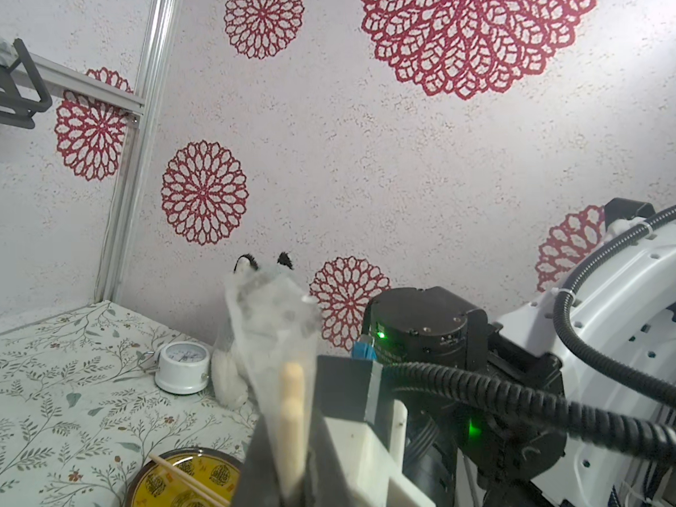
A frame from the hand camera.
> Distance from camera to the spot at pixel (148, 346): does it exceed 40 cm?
Yes.
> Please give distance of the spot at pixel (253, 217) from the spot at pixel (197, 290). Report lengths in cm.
19.9
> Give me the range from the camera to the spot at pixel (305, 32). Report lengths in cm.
71.1
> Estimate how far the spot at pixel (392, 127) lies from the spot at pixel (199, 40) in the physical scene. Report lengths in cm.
44.7
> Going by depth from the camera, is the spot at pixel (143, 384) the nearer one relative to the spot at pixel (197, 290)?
Yes.
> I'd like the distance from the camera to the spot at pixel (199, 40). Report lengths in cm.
75.5
